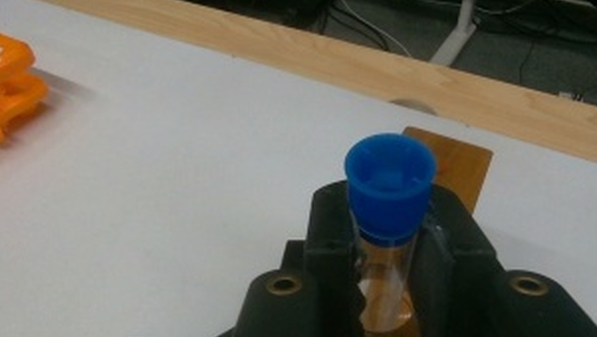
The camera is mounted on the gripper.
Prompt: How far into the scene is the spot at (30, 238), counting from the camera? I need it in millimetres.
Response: 250 mm

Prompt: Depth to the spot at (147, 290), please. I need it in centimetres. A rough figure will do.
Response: 22 cm

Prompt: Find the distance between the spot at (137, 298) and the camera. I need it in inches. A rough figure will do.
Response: 9 in

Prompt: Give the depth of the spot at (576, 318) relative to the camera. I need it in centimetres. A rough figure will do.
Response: 6 cm

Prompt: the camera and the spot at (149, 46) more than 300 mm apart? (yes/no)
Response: Yes

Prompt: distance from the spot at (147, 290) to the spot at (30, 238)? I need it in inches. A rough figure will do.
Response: 3 in

